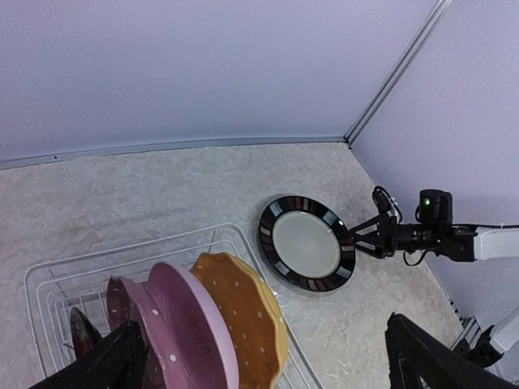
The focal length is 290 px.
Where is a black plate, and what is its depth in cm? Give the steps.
Position in the image: (287, 204)
Edges: (268, 205), (345, 281)
Span in the image = sqrt((345 - 268)**2 + (281 - 205)**2) = 108 px
True span ~ 21.8 cm
Distance from the camera = focal length * true span / span in the image = 290 * 21.8 / 108 = 58.5 cm
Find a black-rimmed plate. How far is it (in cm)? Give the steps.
Position in the image: (305, 241)
Edges: (269, 205), (345, 281)
Span in the image = sqrt((345 - 269)**2 + (281 - 205)**2) = 107 px
True span ~ 21.8 cm
Distance from the camera = focal length * true span / span in the image = 290 * 21.8 / 107 = 59.1 cm
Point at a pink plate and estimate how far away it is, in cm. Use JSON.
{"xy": [199, 326], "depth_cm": 24.9}
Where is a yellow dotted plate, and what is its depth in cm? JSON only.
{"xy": [247, 304], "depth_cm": 29.3}
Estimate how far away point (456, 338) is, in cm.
56.9
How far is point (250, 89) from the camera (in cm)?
62.7
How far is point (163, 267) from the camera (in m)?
0.30
